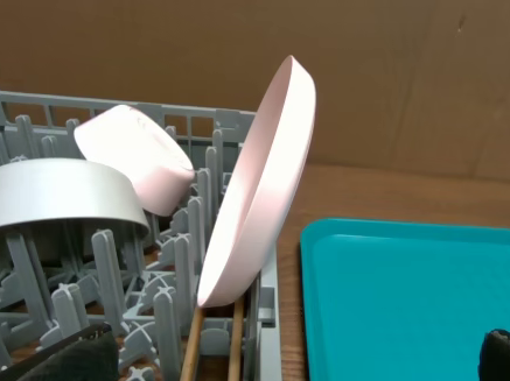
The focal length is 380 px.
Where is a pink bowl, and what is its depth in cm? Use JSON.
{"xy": [267, 173], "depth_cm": 18.5}
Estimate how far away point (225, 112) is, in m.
0.465
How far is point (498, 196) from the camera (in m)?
0.591
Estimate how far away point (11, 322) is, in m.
0.270
